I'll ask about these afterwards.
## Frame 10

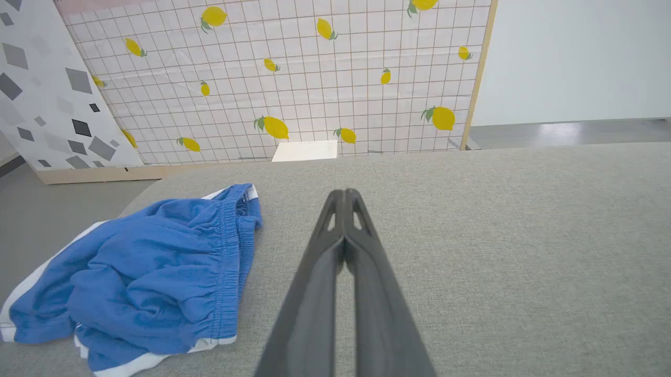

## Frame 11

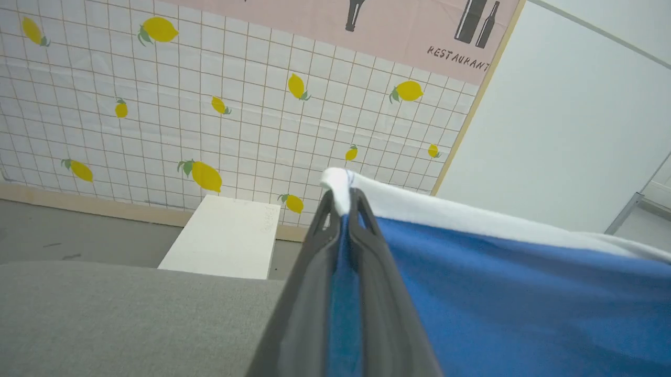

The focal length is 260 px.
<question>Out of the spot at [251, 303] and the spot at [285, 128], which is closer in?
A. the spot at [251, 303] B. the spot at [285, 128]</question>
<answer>A. the spot at [251, 303]</answer>
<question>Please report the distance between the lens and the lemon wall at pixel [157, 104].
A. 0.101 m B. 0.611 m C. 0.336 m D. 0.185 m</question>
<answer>B. 0.611 m</answer>
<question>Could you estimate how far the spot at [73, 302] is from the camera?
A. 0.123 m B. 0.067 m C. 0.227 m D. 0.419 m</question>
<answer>C. 0.227 m</answer>
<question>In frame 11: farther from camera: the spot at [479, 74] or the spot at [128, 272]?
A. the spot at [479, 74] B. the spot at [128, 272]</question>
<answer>A. the spot at [479, 74]</answer>
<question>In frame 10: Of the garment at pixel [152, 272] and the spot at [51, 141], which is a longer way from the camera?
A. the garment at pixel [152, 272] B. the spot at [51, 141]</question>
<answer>B. the spot at [51, 141]</answer>
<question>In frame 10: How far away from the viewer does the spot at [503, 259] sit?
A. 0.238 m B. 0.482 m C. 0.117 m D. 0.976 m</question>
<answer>A. 0.238 m</answer>
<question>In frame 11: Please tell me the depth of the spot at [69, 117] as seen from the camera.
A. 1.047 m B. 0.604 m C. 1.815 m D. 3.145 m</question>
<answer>B. 0.604 m</answer>
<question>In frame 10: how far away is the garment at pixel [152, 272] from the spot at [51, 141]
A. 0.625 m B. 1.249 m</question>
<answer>B. 1.249 m</answer>
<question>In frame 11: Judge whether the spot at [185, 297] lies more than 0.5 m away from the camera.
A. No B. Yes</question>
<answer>A. No</answer>
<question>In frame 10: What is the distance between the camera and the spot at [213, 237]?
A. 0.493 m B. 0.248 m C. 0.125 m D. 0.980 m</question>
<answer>B. 0.248 m</answer>
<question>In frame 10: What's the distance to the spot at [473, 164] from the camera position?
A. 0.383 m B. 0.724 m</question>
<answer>A. 0.383 m</answer>
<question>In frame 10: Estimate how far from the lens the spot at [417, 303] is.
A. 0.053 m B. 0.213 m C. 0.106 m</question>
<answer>B. 0.213 m</answer>
